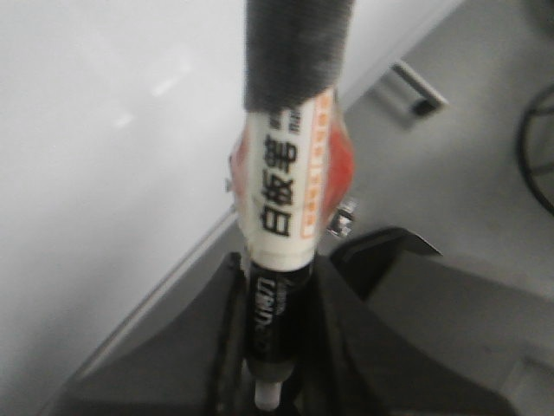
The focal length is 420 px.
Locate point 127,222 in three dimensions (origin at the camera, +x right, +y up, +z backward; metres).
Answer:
(-0.111, -0.025, -0.316)

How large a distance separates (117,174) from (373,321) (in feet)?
0.797

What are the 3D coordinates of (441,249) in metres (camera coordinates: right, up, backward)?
(0.459, -0.169, -1.199)

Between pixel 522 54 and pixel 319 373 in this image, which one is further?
pixel 522 54

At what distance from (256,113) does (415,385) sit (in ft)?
0.170

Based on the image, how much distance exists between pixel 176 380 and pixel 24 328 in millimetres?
295

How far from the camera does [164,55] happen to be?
0.266m

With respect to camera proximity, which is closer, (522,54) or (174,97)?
(174,97)

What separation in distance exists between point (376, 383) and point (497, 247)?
1322 mm

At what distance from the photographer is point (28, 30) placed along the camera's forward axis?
0.208 metres

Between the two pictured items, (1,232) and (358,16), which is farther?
(358,16)

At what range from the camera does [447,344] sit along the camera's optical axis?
637 mm

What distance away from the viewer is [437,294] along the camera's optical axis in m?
0.742

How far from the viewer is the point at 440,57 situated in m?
1.334

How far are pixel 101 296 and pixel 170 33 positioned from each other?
0.209 m

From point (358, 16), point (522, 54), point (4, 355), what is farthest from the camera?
point (522, 54)

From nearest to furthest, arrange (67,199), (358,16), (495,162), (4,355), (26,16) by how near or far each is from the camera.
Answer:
(26,16) → (67,199) → (4,355) → (358,16) → (495,162)

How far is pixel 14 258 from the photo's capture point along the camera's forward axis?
26.6 cm

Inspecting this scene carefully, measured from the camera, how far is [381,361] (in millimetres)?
68

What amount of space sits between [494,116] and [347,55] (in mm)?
1107

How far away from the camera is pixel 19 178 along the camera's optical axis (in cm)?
24.3

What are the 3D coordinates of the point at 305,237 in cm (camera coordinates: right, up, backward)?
(0.6, -1.0, -9.1)

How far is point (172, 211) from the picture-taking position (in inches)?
13.59
